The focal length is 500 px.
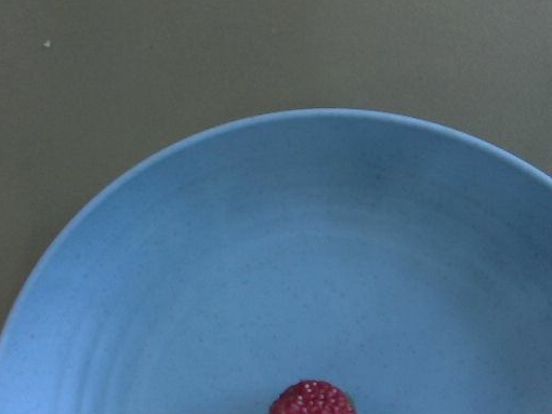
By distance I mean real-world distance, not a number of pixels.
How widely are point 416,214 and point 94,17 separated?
0.15 metres

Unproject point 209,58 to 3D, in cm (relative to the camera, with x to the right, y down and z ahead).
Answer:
(-2.6, -5.8, 19.4)

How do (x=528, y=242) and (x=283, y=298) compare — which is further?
(x=283, y=298)

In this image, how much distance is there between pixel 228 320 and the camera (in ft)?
0.60

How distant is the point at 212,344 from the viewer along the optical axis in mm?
183

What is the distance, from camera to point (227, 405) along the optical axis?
0.18 meters

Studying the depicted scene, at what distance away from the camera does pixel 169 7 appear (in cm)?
19.9

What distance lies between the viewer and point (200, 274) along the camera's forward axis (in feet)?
0.60

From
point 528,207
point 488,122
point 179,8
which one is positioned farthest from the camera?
point 179,8

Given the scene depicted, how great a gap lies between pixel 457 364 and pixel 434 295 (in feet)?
0.08

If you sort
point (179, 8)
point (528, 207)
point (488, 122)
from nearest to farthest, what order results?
1. point (528, 207)
2. point (488, 122)
3. point (179, 8)

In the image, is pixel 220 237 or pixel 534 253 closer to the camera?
pixel 534 253

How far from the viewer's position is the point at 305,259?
17.8 cm

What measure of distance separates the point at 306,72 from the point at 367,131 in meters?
0.04

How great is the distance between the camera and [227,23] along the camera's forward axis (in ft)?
0.64

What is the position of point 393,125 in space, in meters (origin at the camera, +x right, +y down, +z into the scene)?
(0.035, -0.025, 0.150)

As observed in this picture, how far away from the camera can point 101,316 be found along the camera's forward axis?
182 mm

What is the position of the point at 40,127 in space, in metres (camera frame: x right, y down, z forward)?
(-0.096, -0.033, 0.206)

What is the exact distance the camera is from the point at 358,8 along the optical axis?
0.18m

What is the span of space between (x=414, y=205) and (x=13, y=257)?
0.519ft

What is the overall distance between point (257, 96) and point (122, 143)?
0.06 meters

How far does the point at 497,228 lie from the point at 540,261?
0.02 m
